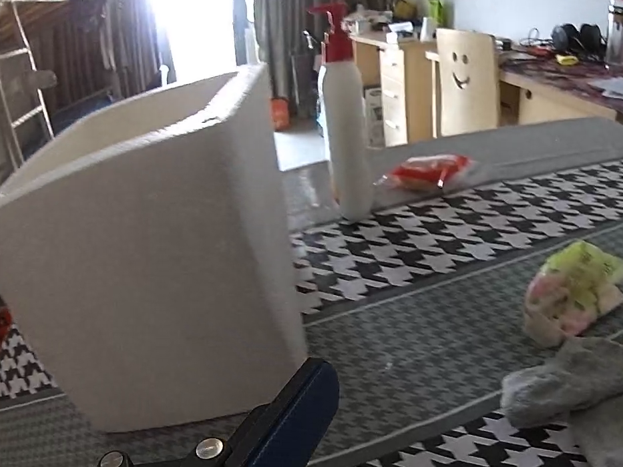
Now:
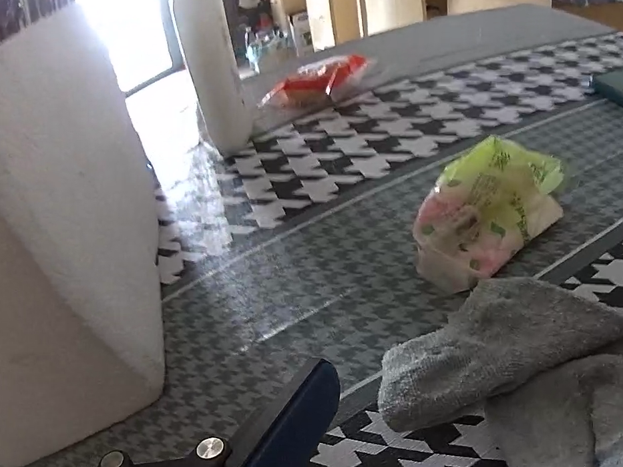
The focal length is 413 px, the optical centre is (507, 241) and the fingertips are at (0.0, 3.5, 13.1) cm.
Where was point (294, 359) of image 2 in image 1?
[427, 379]
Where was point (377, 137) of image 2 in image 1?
[482, 228]
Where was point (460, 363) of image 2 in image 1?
[558, 385]
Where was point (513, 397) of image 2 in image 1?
[587, 414]
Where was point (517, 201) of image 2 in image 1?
[594, 288]
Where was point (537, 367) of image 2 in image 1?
[606, 393]
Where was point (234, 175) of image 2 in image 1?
[360, 239]
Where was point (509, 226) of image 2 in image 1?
[588, 304]
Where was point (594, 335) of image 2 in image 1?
out of view
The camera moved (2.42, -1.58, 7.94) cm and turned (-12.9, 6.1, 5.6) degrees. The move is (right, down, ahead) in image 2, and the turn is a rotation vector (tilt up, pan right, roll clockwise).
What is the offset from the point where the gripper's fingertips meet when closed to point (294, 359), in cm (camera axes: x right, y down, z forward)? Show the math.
In image 1: (427, 379)
Lens distortion: too large to triangulate
Estimated depth: about 14.9 cm
Right of the camera: about -8.8 cm
Down from the camera: about 4.9 cm
Offset = (right, down, depth) - fingertips = (-8.8, 4.9, 14.9) - (0.0, 3.5, 13.1) = (-8.8, 1.4, 1.8) cm
Between the fingers? no
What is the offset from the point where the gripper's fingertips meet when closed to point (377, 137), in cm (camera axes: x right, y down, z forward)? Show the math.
In image 1: (482, 228)
Lens distortion: too large to triangulate
Estimated depth: about 26.5 cm
Right of the camera: about -8.8 cm
Down from the camera: about -7.1 cm
Offset = (right, down, depth) - fingertips = (-8.8, -7.1, 26.5) - (0.0, 3.5, 13.1) = (-8.8, -10.6, 13.4) cm
Between the fingers? no
